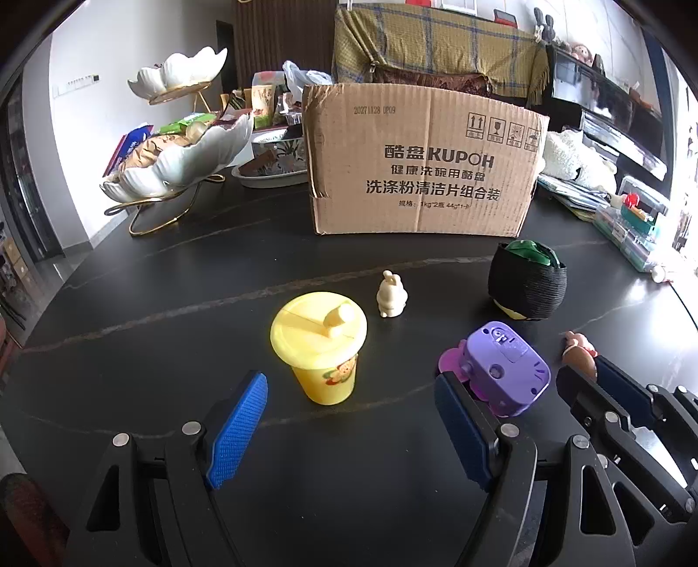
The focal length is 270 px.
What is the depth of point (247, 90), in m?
1.04
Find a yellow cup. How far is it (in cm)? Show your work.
Location: (318, 331)
Edges: (270, 335), (357, 355)
Size in the image = √((357 − 270)² + (355 − 335)²) = 89 px
Real size ≈ 3.9 cm
Depth = focal length × real size ÷ size in the image = 270 × 3.9 ÷ 89 = 11.8 cm
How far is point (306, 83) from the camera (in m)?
1.07
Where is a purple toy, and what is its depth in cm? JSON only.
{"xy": [507, 374], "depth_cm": 12.5}
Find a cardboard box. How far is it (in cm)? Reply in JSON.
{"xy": [401, 158], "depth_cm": 20.7}
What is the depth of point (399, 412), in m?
0.14
